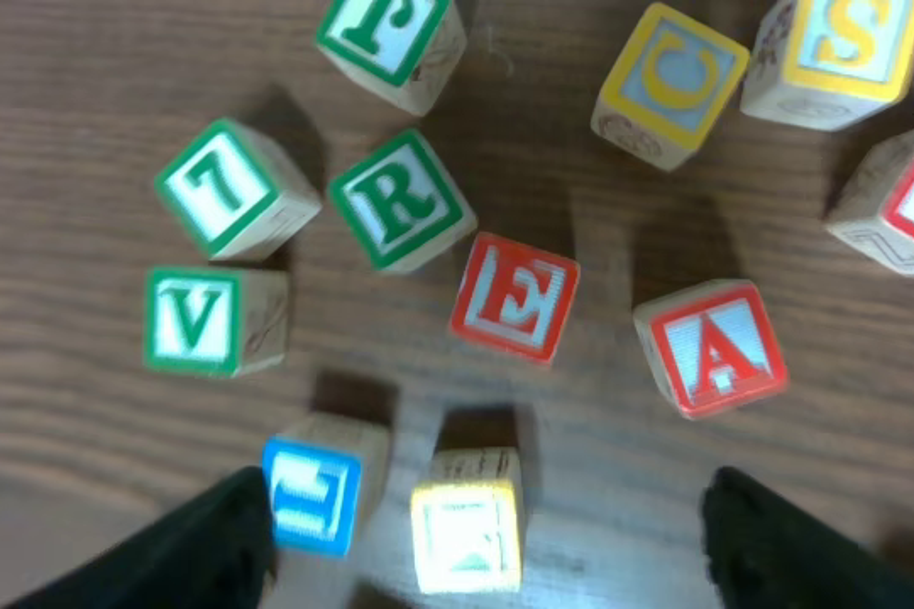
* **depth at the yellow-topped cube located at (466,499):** 15.4 centimeters
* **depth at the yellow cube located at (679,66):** 14.2 centimeters
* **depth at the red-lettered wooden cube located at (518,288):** 15.0 centimeters
